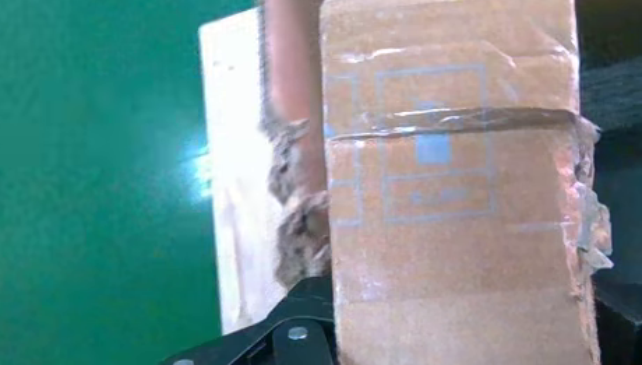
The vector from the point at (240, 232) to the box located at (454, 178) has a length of 14.2 inches.
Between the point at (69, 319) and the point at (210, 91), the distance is 8.8 inches.
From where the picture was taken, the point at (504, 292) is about 4.5 inches away.
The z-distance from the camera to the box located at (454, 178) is 4.7 inches.
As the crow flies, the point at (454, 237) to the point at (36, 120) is 20.9 inches.
